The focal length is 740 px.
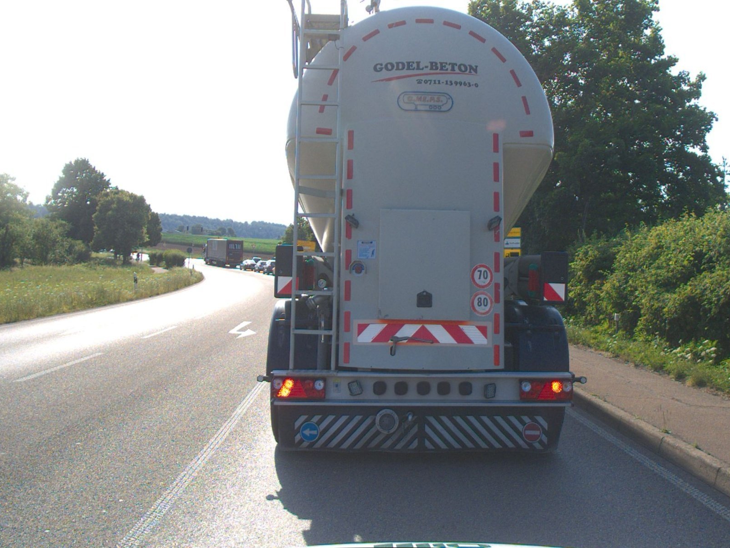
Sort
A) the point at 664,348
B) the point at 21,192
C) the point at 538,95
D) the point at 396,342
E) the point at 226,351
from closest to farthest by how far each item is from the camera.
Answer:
1. the point at 396,342
2. the point at 538,95
3. the point at 664,348
4. the point at 226,351
5. the point at 21,192

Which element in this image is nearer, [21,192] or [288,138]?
[288,138]

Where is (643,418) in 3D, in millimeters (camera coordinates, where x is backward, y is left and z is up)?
(-7176, -2748, -1355)

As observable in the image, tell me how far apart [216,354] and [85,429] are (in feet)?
20.3

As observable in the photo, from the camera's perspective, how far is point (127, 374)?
1067 cm

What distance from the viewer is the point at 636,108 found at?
2629 centimetres

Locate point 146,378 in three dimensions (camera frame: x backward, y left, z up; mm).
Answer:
(-10252, 2996, -1369)

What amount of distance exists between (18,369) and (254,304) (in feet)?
64.4

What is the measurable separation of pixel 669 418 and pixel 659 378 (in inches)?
142

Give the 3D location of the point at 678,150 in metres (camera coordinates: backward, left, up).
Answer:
(-25.49, -11.02, 4.13)

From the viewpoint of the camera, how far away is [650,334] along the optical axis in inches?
514

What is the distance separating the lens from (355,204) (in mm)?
6034

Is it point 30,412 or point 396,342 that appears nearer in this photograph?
point 396,342

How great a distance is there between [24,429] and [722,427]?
6492mm

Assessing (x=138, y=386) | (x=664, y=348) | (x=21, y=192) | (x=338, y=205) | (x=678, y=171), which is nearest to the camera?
(x=338, y=205)

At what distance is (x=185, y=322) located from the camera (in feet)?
67.0

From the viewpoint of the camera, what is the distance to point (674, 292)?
41.1 ft

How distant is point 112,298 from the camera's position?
28465 millimetres

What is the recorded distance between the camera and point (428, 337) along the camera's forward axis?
585cm

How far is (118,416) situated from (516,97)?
196 inches

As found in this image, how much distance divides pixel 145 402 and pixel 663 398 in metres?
5.95

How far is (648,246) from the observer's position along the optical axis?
1474 centimetres

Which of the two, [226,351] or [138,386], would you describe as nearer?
[138,386]
